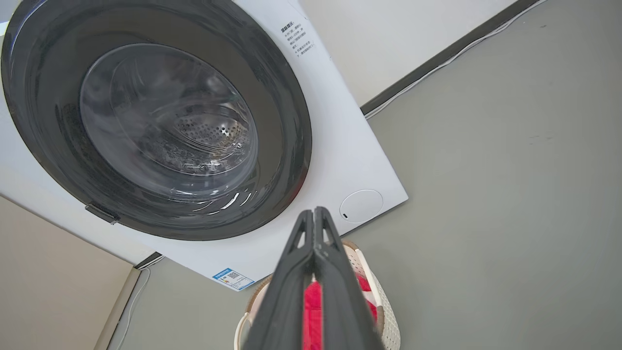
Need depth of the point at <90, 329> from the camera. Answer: 105.0 cm
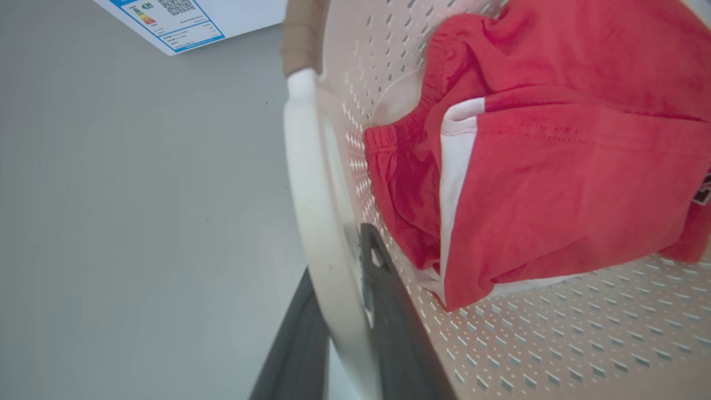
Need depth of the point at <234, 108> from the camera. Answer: 28.1 cm
